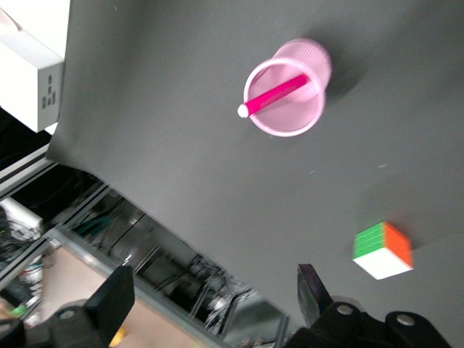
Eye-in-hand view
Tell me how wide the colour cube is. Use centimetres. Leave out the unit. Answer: 10.7
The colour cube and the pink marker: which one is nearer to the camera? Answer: pink marker
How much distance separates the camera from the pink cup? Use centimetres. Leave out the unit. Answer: 37.3
